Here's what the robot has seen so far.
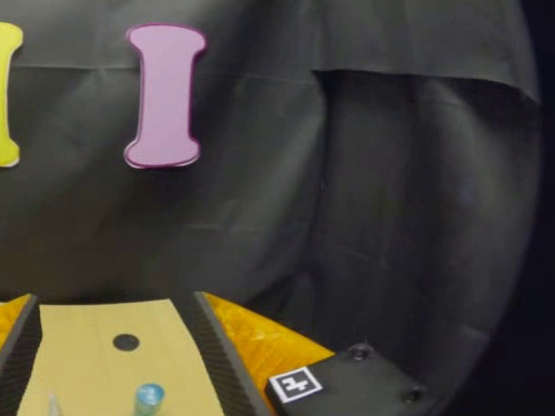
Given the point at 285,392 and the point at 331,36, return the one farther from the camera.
point at 331,36
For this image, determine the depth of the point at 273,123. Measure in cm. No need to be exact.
84
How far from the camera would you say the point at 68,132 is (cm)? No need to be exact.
59
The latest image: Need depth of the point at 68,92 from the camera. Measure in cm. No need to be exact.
56
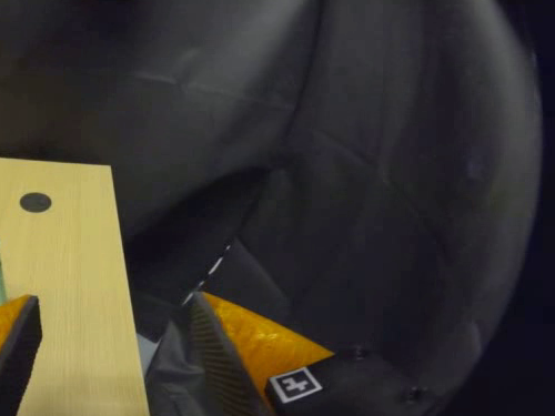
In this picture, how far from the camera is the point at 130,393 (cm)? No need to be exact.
35
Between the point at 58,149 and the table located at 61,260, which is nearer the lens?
table located at 61,260
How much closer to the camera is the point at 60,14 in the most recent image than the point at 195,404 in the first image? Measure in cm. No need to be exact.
10
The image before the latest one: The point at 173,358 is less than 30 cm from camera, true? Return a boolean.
false
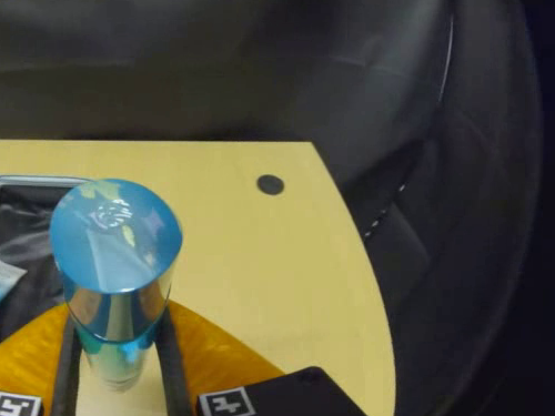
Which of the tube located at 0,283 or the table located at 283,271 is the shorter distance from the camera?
tube
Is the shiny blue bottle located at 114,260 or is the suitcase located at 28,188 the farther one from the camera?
suitcase
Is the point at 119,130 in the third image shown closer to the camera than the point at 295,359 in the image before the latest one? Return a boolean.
false
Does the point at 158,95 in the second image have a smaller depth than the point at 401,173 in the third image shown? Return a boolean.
true
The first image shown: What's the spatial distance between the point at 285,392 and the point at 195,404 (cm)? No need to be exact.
61
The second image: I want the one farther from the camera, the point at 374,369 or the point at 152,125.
point at 152,125
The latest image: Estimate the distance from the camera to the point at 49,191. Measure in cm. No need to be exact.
48
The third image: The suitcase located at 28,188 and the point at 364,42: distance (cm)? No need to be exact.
73
